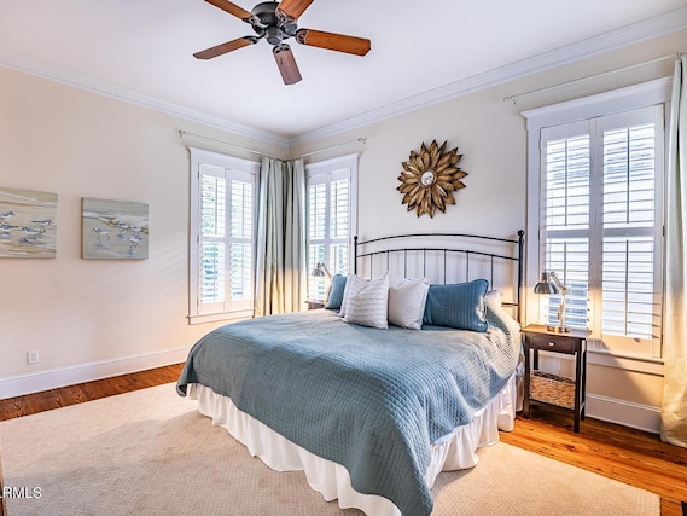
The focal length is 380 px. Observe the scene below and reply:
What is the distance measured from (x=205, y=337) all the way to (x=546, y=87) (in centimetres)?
338

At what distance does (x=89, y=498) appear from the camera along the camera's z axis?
1.86 m

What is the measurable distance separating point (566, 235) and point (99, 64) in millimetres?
4150

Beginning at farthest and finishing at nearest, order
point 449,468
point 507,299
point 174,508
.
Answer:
point 507,299 → point 449,468 → point 174,508

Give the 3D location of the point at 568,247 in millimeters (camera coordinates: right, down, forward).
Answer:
(1759, -85, 3037)

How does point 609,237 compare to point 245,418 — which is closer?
point 245,418

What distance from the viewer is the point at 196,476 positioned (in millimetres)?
2079

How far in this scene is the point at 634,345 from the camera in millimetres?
2787

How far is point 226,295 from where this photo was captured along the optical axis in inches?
183

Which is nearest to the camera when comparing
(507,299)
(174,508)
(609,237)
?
(174,508)

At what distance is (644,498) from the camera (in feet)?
6.48

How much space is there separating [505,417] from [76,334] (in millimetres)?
3739

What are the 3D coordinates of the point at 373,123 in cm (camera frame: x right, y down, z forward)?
(34, -154, 438)

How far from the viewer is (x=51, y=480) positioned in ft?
6.54

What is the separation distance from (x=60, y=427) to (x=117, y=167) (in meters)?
2.40

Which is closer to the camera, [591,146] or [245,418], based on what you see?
[245,418]

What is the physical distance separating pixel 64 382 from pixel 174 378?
3.07ft

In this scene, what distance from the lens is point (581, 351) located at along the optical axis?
2.67 metres

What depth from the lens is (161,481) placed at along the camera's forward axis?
202 cm

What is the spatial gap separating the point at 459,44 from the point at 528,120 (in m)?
0.87

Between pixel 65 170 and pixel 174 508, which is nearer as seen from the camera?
pixel 174 508

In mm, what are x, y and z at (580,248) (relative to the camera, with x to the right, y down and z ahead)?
(1819, -74, 2982)

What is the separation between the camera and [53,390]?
330cm
